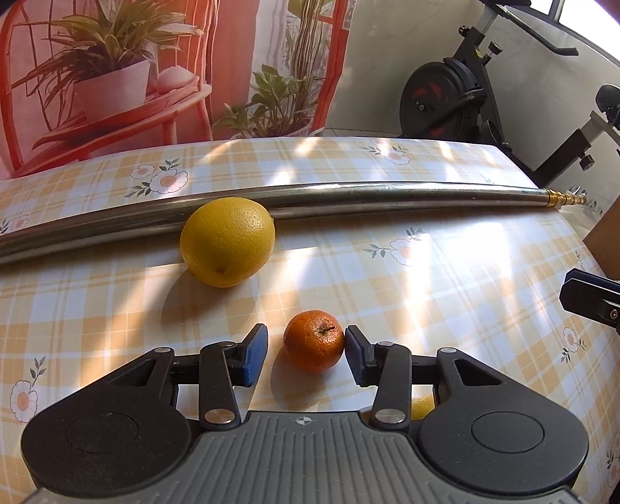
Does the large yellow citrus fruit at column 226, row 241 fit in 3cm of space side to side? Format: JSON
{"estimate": false}
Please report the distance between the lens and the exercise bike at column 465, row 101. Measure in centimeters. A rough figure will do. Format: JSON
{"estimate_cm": 82}
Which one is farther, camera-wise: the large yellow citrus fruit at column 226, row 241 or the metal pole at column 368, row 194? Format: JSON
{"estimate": "metal pole"}
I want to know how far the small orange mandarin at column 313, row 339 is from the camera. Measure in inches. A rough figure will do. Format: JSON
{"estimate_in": 6}
